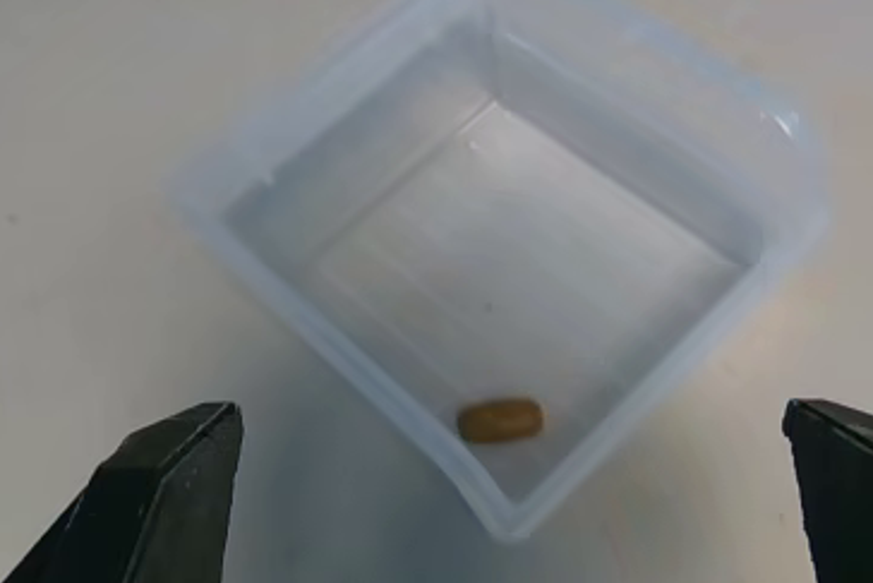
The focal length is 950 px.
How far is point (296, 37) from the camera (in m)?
0.312
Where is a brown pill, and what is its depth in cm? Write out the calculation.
Pixel: (497, 421)
Opposite edges: (456, 421), (543, 421)
Size in pixels = 543 - 456 = 87 px
Physical size ≈ 2.1 cm
Distance = focal length · physical size / size in pixels = 950 · 2.1 / 87 = 22.9 cm
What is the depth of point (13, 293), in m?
0.282
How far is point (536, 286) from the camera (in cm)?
25.0
